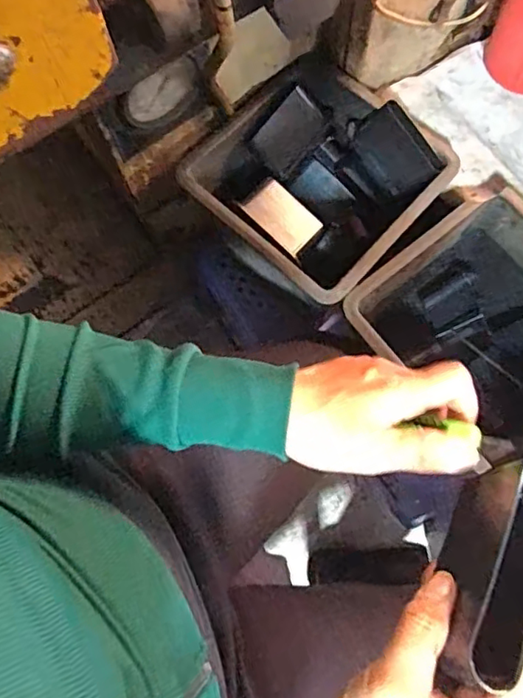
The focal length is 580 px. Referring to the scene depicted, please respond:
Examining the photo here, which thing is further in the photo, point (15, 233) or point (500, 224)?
point (15, 233)

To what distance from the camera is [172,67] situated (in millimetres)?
587

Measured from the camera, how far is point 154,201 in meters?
0.841

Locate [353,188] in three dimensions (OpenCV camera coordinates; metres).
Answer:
(0.124, -0.219, 0.743)

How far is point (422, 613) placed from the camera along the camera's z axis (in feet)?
0.936

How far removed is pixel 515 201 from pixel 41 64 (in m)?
0.538

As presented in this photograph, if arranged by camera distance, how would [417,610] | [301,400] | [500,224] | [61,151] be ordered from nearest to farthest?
[417,610] → [301,400] → [500,224] → [61,151]

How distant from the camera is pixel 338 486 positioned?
3.580 feet

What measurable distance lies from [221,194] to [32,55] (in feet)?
1.392

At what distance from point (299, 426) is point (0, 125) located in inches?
10.67

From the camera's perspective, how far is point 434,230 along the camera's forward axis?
0.652 m

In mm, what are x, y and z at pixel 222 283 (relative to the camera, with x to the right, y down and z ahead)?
(-58, -110, 899)

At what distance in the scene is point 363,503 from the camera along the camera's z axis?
1.074 meters

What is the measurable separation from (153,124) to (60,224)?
270 mm

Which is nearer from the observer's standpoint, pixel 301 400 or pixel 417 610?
pixel 417 610

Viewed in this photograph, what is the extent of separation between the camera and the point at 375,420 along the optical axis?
341mm

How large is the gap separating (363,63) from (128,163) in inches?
12.87

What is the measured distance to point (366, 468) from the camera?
0.340m

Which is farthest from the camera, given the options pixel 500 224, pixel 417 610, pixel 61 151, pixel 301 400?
pixel 61 151

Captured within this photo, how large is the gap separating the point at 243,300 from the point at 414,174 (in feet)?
1.087

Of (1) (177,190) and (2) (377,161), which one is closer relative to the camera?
(2) (377,161)

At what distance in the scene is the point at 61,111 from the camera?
1.283 feet

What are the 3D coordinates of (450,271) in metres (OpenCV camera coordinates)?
(0.270, -0.115, 0.802)
